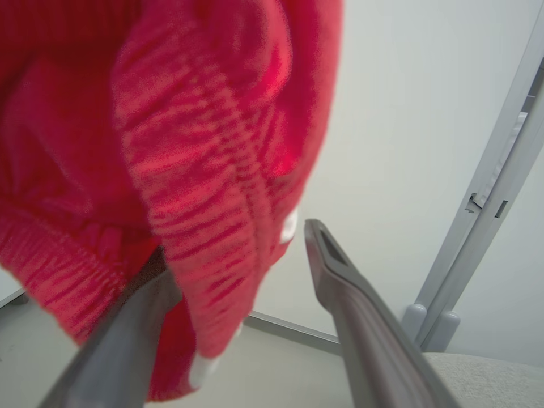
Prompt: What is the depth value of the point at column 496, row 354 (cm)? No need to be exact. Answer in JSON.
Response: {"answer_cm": 66}

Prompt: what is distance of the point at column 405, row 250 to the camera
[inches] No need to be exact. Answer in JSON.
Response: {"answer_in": 24}

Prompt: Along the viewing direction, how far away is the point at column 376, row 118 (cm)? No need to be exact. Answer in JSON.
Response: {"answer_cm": 54}

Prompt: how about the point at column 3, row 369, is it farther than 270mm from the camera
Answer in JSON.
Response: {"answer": true}

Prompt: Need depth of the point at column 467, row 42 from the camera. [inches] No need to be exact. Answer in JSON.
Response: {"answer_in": 19}

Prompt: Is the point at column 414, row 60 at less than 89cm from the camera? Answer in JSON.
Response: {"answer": true}

